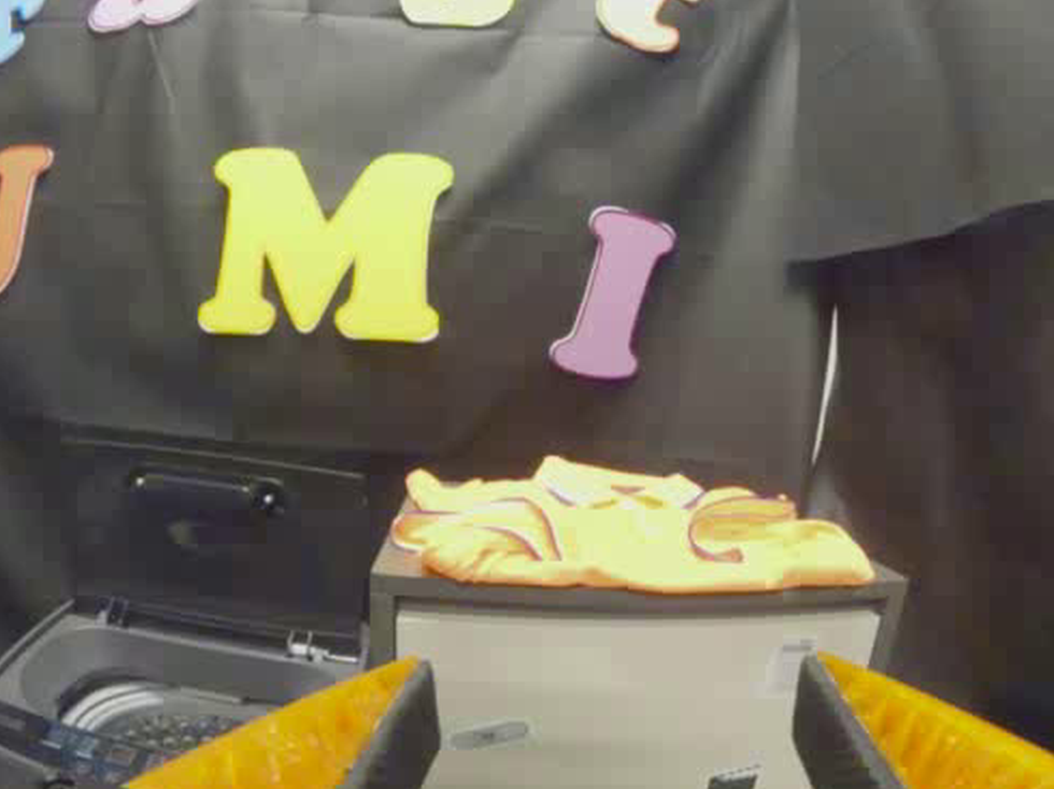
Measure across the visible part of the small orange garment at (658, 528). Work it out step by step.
True span ≈ 34.1 cm
Endpoints: (406, 515), (850, 538)
Span in pixels = √((850 - 406)² + (538 - 515)²) = 445 px
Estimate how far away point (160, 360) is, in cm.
83.8
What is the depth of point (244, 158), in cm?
83.6
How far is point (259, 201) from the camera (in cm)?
85.2
